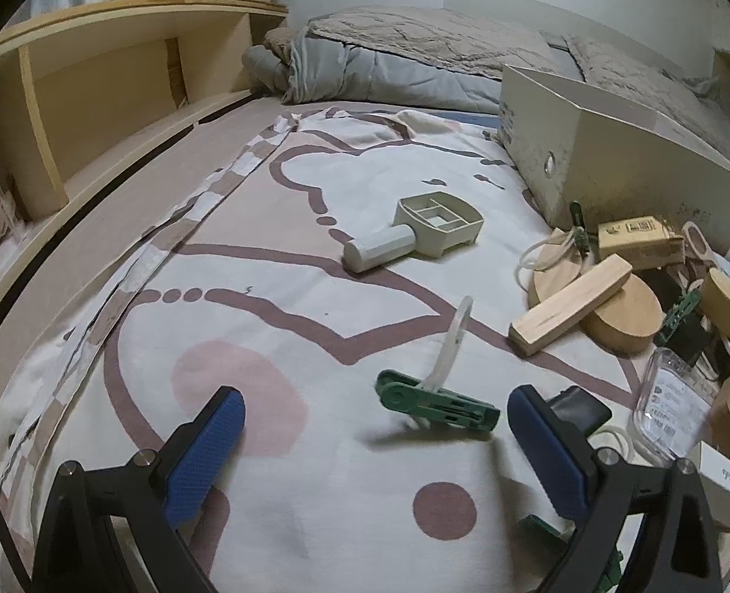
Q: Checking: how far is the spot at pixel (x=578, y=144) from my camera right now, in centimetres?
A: 18.7
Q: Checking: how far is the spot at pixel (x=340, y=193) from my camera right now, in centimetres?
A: 25.9
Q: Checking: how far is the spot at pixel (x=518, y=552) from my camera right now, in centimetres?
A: 7.6
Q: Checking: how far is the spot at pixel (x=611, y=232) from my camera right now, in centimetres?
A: 19.3
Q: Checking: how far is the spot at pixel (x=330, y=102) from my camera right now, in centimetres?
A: 63.7
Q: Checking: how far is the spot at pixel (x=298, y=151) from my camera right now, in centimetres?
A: 31.7
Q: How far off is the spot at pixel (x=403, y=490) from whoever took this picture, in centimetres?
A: 9.8
